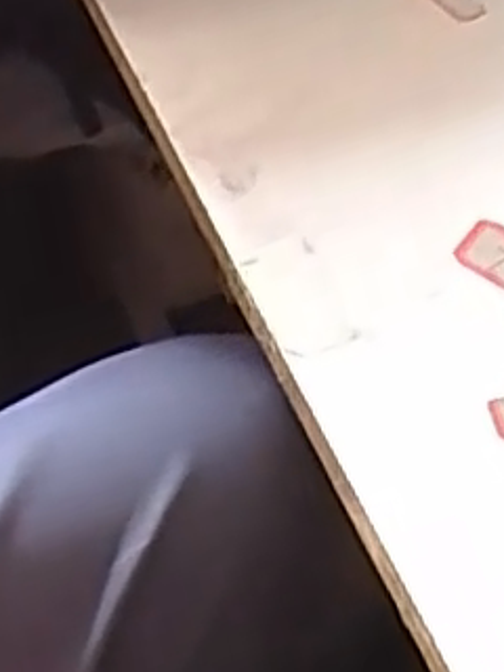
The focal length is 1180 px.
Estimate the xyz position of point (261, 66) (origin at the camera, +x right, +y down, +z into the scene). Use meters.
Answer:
(0.003, -0.102, 0.440)

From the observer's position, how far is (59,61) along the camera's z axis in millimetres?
977

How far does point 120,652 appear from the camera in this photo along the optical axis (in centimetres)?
35.2

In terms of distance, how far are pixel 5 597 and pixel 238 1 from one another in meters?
0.241

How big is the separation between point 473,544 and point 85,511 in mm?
113

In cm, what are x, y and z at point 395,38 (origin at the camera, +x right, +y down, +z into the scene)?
(5.6, -11.6, 44.9)

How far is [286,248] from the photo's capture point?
393mm

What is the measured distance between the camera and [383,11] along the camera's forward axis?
45.8cm

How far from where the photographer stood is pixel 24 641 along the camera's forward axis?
34.6 cm

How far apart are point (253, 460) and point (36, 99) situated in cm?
70.2

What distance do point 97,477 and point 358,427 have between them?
79 mm

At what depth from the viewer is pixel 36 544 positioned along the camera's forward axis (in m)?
0.353

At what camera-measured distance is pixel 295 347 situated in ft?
1.226

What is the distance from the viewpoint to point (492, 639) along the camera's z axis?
1.066ft

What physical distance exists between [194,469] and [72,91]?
688 millimetres

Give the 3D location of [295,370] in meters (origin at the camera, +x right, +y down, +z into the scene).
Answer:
(0.014, 0.010, 0.371)

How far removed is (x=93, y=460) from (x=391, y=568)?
0.314ft

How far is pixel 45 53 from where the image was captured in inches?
38.36
